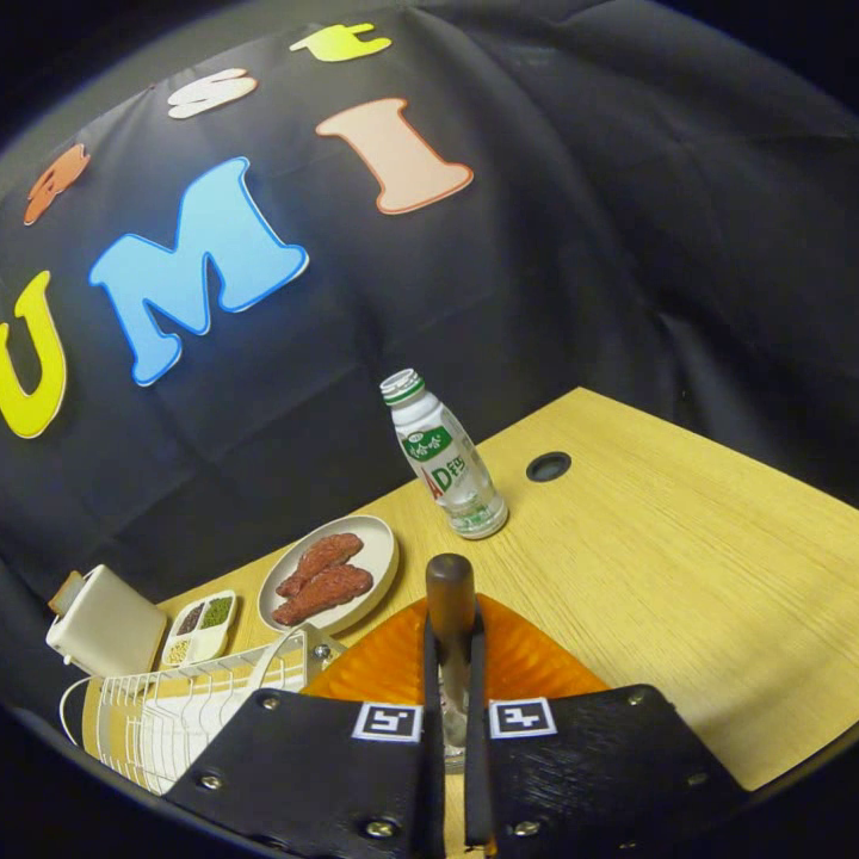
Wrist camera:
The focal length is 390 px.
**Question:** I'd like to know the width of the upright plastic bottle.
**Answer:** 0.062 meters

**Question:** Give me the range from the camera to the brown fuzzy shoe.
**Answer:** I can't answer that: there isn't a brown fuzzy shoe in the photo.

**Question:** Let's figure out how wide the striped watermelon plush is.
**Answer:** I can't see the striped watermelon plush here.

